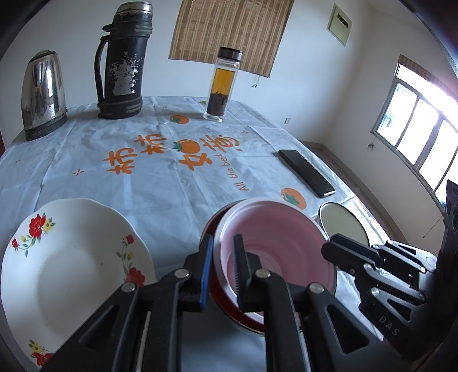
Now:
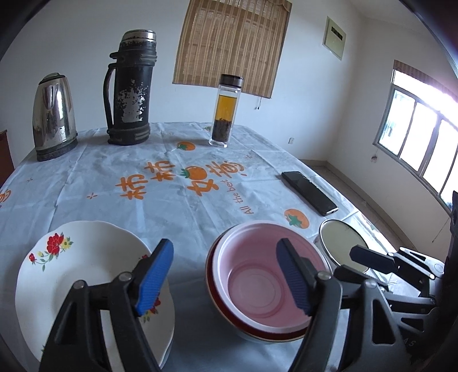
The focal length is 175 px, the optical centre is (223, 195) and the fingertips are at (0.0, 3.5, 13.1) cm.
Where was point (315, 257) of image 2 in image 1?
[320, 238]
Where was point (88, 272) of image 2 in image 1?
[71, 255]
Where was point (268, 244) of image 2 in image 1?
[272, 223]
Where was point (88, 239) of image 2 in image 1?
[71, 219]
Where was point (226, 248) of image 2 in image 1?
[228, 226]
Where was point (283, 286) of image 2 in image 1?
[285, 270]
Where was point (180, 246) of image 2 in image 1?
[170, 224]
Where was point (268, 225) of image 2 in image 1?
[274, 203]
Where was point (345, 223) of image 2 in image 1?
[344, 207]
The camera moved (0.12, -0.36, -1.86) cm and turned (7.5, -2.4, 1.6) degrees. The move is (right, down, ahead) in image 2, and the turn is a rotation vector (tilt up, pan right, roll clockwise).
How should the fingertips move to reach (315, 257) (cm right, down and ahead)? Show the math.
Same point in image 1: (320, 238)
Lens distortion: too large to triangulate
Estimated depth ~ 15.7 cm
Right of the camera ~ 9.6 cm
Down from the camera ~ 6.4 cm
From the fingertips = (right, down, depth) - fingertips = (9.6, 6.4, 15.7) - (0.0, 3.5, 13.1) = (9.6, 2.9, 2.6) cm
Between the fingers? no
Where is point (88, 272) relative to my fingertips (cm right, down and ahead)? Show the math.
Same point in image 1: (71, 255)
Lens distortion: too large to triangulate
Estimated depth ~ 13.1 cm
Right of the camera ~ -14.5 cm
Down from the camera ~ 8.2 cm
From the fingertips = (right, down, depth) - fingertips = (-14.5, 8.2, 13.1) - (0.0, 3.5, 13.1) = (-14.5, 4.7, 0.0) cm
Between the fingers? no
